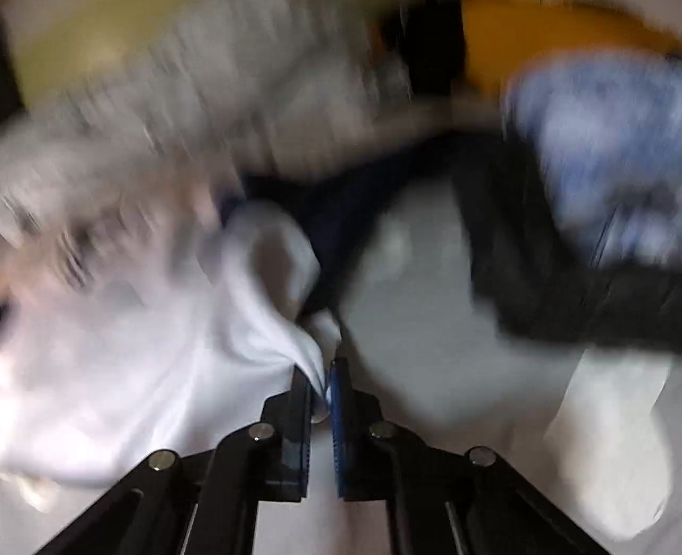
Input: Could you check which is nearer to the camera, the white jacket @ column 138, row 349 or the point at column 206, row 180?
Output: The white jacket @ column 138, row 349
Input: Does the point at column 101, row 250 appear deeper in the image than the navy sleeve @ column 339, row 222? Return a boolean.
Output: True
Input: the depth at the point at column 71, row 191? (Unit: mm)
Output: 495 millimeters
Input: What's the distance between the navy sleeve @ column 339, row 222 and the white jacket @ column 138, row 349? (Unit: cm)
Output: 20.0 centimeters
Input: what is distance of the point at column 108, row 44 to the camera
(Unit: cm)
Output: 53.3 centimeters
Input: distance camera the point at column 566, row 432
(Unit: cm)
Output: 12.9 centimeters
